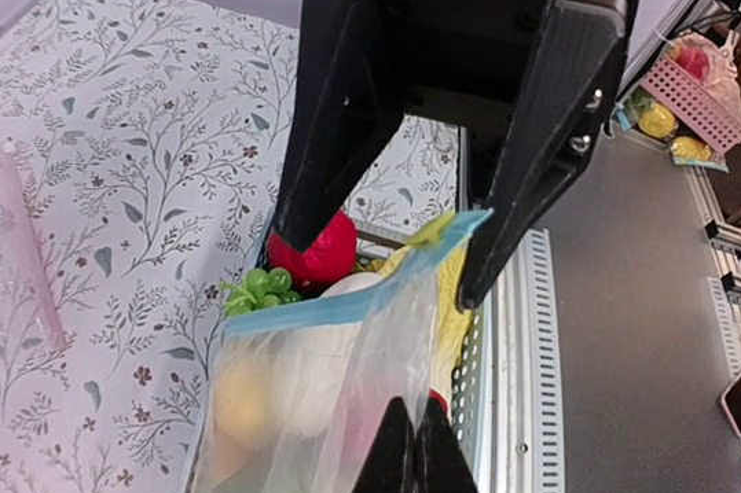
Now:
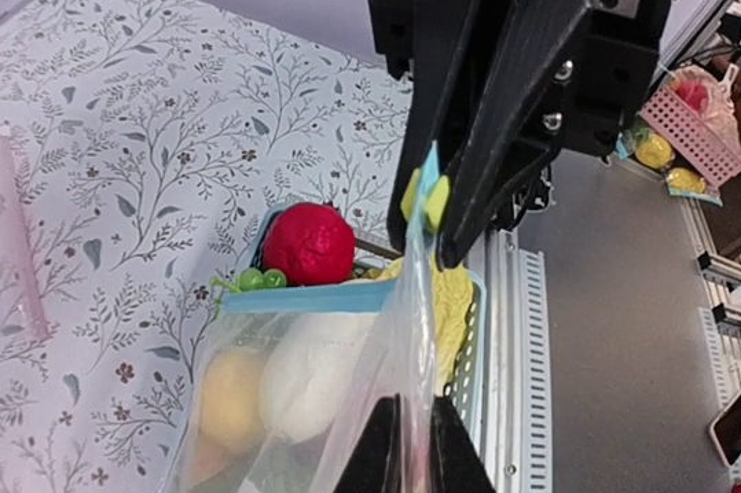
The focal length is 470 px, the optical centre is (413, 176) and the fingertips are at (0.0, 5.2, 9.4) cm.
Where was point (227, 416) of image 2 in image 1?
[242, 416]
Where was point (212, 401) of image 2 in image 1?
[226, 401]
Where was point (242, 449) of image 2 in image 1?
[257, 447]
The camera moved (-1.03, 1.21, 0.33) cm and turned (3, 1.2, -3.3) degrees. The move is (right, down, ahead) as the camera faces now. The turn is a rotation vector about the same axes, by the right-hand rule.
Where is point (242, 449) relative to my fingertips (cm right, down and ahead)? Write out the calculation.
Same point in image 1: (257, 447)
Lens distortion: too large to triangulate
Depth by eye: about 23.9 cm
Right of the camera: about -10.3 cm
Down from the camera: about 16.6 cm
Offset = (right, down, depth) - fingertips = (-10.3, 16.6, 23.9) - (0.0, 5.2, 9.4) = (-10.3, 11.4, 14.5) cm
Between the fingers? no
